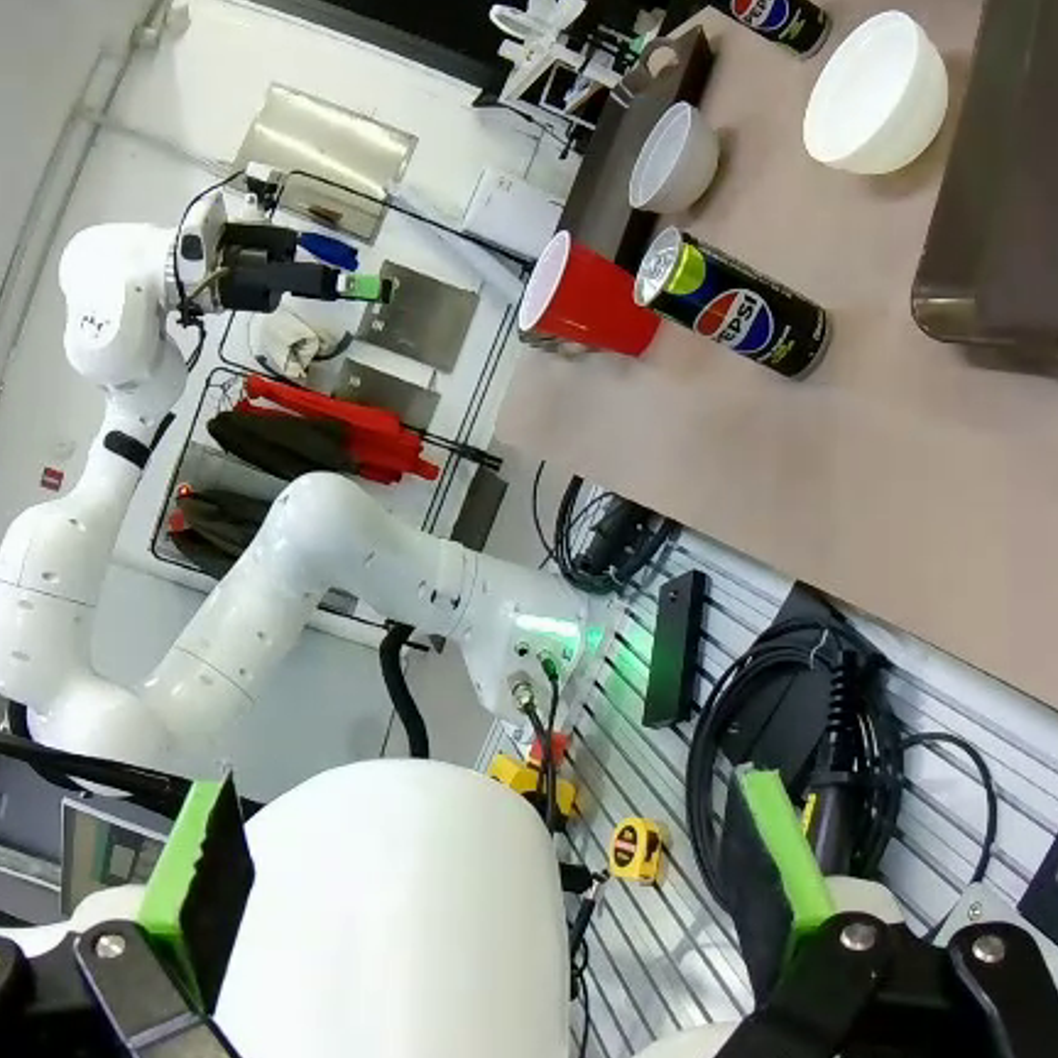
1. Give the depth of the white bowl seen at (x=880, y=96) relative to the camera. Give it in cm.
~42.4 centimeters.
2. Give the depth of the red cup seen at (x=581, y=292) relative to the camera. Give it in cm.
~75.4 centimeters.
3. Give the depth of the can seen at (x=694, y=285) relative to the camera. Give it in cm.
~47.6 centimeters.
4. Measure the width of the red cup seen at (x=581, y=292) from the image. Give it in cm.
~8.1 centimeters.
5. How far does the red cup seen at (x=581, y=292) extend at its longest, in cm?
~12.8 centimeters.
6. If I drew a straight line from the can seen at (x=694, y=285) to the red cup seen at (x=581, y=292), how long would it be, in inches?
~11.4 inches.
